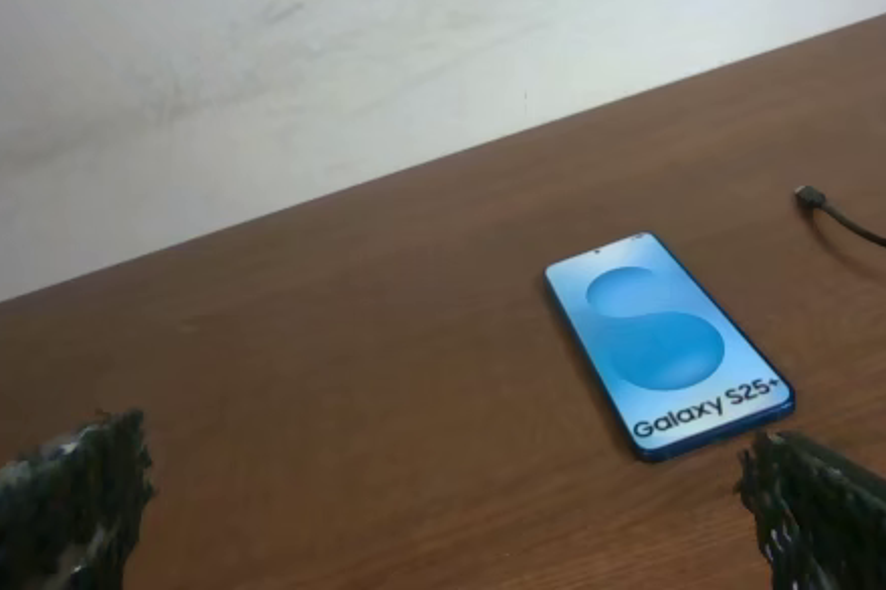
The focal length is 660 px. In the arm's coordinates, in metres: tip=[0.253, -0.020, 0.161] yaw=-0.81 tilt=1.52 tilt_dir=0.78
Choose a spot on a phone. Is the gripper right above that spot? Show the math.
Phone: at (693, 386)
Where the gripper would land: below the image
Offset right in the image ≈ 0.065 m
Offset up in the image ≈ 0.164 m
Image right, in the arm's axes = (cos(yaw), sin(yaw)) = (cos(-0.81), sin(-0.81)) = (0.689, -0.724)
Image up, in the arm's axes = (-sin(yaw), cos(yaw)) = (0.724, 0.689)
Move = offset right × image right + offset up × image up = 0.065 × (0.689, -0.724) + 0.164 × (0.724, 0.689) = (0.164, 0.066) m
Goal = tip + move = (0.253, -0.020) + (0.164, 0.066) = (0.417, 0.046) m
Length of the move = √(0.164² + 0.066²) = 0.177 m
Lined up (within 0.02 m)? 0.177 ≥ 0.02, so no
